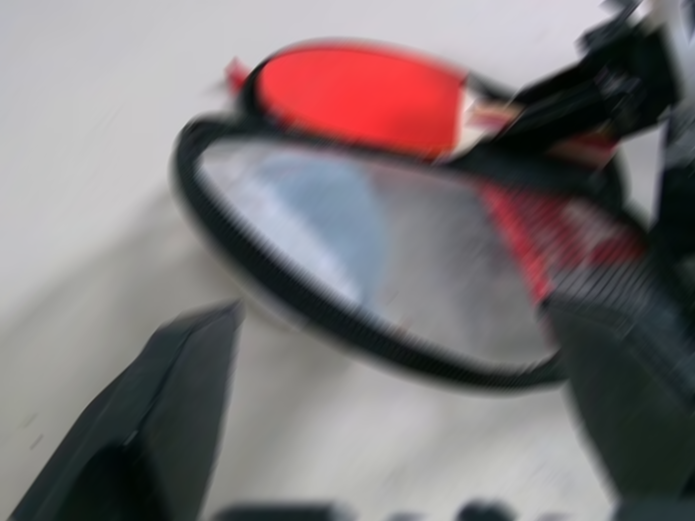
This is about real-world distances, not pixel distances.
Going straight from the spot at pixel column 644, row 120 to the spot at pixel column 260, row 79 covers 234mm.
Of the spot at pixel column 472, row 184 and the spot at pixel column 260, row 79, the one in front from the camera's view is the spot at pixel column 472, row 184.
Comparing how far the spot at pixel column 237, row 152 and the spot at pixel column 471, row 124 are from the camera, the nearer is the spot at pixel column 237, row 152.
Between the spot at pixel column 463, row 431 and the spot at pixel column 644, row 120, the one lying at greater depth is the spot at pixel column 644, row 120.
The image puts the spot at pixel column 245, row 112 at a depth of 287mm.
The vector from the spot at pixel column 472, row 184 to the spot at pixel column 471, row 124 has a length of 103mm.
